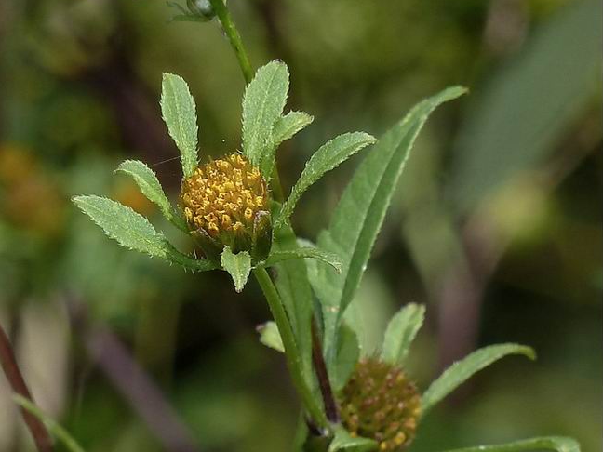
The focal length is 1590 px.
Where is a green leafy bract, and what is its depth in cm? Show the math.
Location: (368, 211)
Endpoints: (325, 354), (448, 88)
Apparent size = sqrt((448 - 325)^2 + (354 - 88)^2) = 293 px
Real size: about 4.2 cm
Distance = focal length * real size / apparent size = 1590 * 4.2 / 293 = 22.8 cm
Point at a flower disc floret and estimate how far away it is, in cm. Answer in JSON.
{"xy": [381, 408], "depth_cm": 22.2}
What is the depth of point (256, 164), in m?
0.208
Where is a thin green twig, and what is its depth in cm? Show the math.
Location: (289, 345)
Endpoints: (260, 267), (321, 427)
Apparent size = sqrt((321 - 260)^2 + (427 - 267)^2) = 171 px
Real size: about 2.2 cm
Distance = focal length * real size / apparent size = 1590 * 2.2 / 171 = 20.5 cm
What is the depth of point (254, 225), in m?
0.203
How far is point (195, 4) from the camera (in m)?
0.211
